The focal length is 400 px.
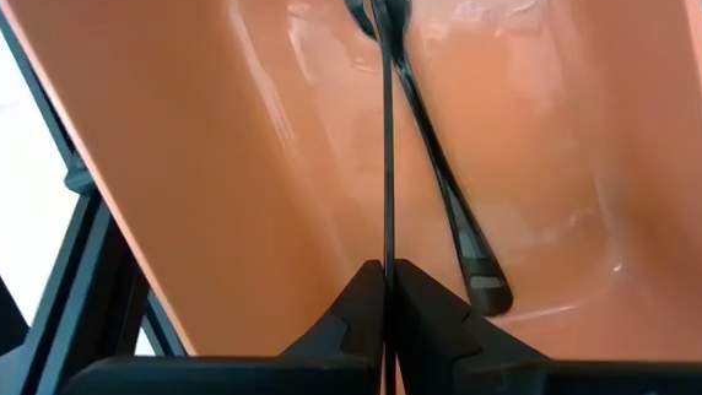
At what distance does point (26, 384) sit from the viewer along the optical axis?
9.3 cm

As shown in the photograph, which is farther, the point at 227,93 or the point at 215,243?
the point at 227,93

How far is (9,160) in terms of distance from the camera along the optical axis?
0.720ft

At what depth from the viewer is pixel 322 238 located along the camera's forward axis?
181 mm

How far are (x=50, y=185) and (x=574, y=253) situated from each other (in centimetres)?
26.3

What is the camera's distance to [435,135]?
0.155 meters

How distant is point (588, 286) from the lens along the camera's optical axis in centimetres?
15.6

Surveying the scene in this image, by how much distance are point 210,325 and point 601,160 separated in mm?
145

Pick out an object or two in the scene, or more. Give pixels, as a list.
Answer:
- dark fork (385,141)

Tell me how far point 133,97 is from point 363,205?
96 millimetres

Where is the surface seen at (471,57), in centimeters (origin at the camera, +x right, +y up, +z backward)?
(4.4, 5.1, -14.5)

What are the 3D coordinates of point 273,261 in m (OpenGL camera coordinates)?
(-0.031, -0.025, -0.155)

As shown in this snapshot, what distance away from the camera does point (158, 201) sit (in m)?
0.114

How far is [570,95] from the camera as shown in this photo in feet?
0.459

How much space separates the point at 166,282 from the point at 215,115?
6.5 cm

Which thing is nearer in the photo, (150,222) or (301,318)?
(150,222)

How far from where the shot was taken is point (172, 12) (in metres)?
0.137

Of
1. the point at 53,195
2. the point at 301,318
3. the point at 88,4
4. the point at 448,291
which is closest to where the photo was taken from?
the point at 448,291
